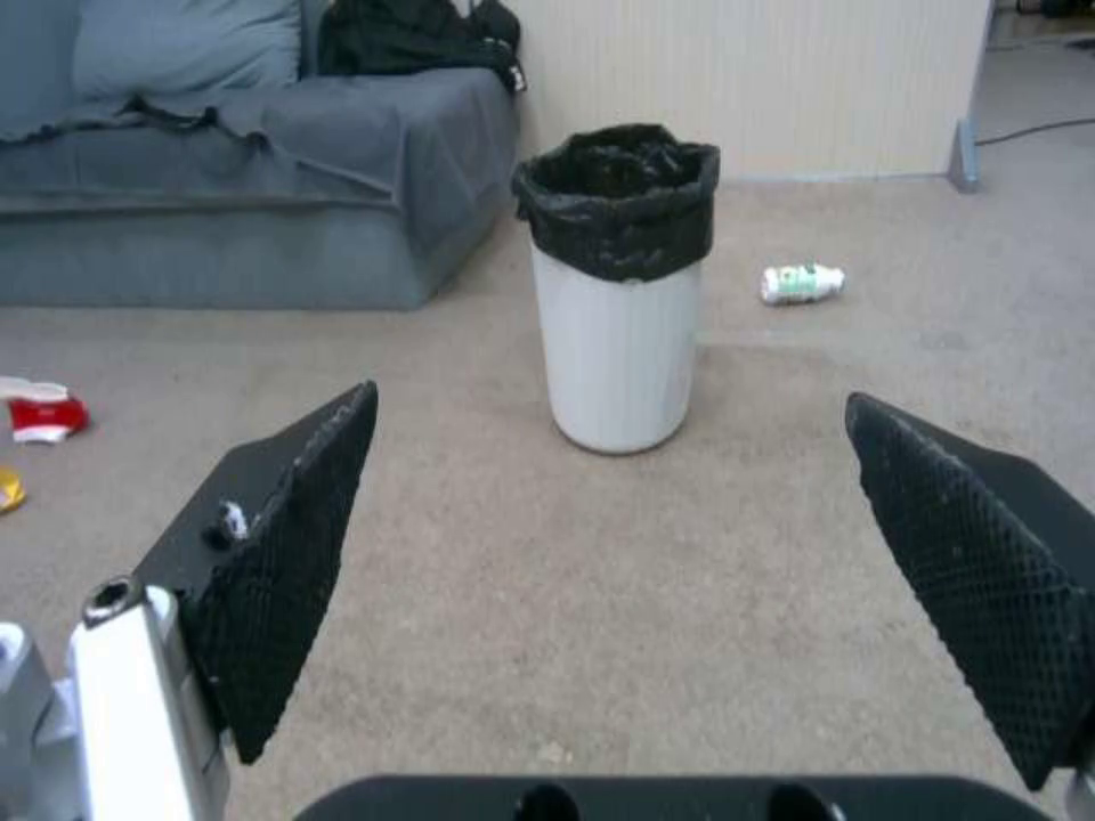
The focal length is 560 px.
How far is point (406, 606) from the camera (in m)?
0.570
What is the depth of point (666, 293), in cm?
63.1
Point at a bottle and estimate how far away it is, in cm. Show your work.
Pixel: (796, 283)
Edges: (761, 288), (844, 279)
Size in pixels = √((844 − 761)² + (288 − 279)²) = 83 px
Physical size ≈ 14.7 cm
Distance = focal length × physical size / size in pixels = 560 × 14.7 / 83 = 99.2 cm
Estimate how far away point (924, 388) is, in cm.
77.2
